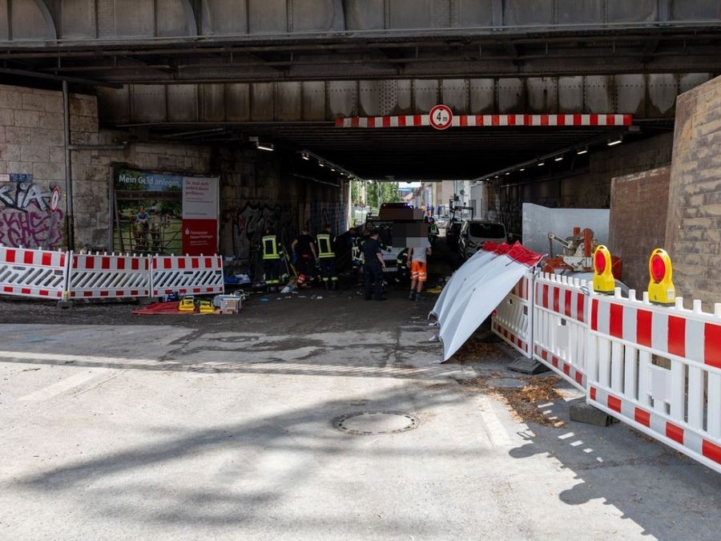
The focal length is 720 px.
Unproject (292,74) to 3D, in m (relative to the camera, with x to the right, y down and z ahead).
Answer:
(-1.63, -4.72, 17.39)

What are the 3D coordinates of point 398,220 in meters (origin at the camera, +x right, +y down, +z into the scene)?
(1.20, -1.59, 22.52)

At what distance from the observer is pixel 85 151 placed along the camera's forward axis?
18734 millimetres

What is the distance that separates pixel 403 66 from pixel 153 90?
699 centimetres

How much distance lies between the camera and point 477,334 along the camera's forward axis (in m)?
11.0

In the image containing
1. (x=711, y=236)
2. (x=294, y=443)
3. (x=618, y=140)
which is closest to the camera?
(x=294, y=443)

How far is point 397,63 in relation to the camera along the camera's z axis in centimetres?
1651

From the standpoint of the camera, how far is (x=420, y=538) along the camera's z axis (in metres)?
4.09

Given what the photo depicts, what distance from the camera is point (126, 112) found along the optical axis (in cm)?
1939

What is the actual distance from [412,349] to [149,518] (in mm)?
6361

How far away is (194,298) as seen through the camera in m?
16.0

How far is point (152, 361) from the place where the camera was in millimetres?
9417

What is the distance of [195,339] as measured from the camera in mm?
11320

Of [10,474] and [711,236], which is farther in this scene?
[711,236]

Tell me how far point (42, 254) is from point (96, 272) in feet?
3.71

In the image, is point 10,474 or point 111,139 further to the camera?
point 111,139

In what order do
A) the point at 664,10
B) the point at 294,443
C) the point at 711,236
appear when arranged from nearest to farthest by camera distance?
1. the point at 294,443
2. the point at 711,236
3. the point at 664,10

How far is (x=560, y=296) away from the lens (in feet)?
24.2

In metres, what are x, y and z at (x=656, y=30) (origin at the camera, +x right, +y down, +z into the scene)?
(5.76, -4.66, 13.79)

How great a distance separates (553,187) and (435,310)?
75.1 feet

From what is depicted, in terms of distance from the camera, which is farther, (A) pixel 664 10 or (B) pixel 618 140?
(B) pixel 618 140

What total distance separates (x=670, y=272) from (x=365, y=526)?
274cm

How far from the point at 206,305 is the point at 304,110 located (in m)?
6.74
